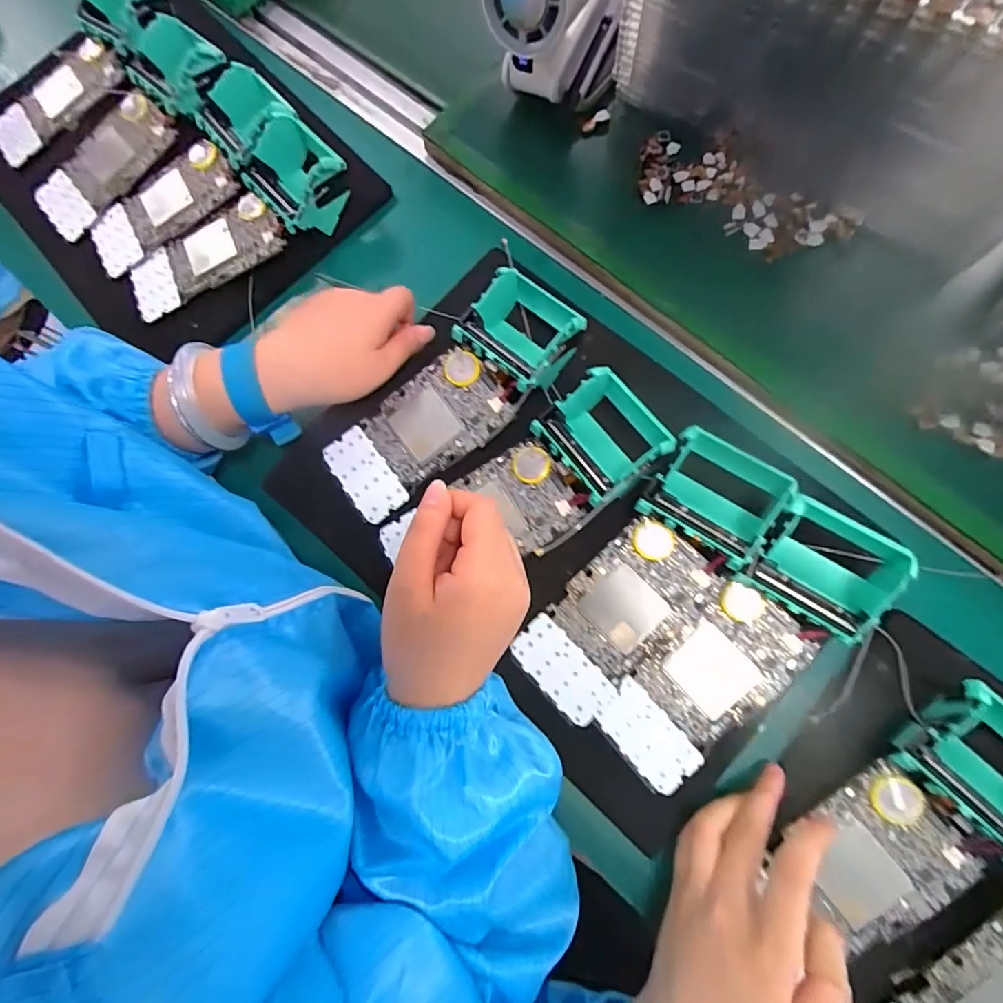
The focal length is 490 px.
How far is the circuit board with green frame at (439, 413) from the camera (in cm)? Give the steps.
Endpoints: (555, 297), (352, 504)
Real size ~ 20.0 cm
Size in pixels = sqrt((555 - 352)**2 + (504 - 297)**2) = 290 px
Depth = focal length * real size / size in pixels = 490 * 20.0 / 290 = 33.8 cm
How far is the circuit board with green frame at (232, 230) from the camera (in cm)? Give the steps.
Endpoints: (319, 136), (147, 323)
Real size ~ 19.9 cm
Size in pixels = sqrt((319 - 147)**2 + (323 - 136)**2) = 254 px
Depth = focal length * real size / size in pixels = 490 * 19.9 / 254 = 38.4 cm
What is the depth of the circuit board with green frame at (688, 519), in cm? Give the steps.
Endpoints: (774, 467), (546, 695)
Real size ~ 19.9 cm
Size in pixels = sqrt((774 - 546)**2 + (695 - 467)**2) = 322 px
Depth = focal length * real size / size in pixels = 490 * 19.9 / 322 = 30.3 cm
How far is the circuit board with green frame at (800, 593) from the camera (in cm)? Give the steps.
Endpoints: (866, 527), (640, 776)
Real size ~ 19.9 cm
Size in pixels = sqrt((866 - 640)**2 + (776 - 527)**2) = 336 px
Depth = focal length * real size / size in pixels = 490 * 19.9 / 336 = 29.0 cm
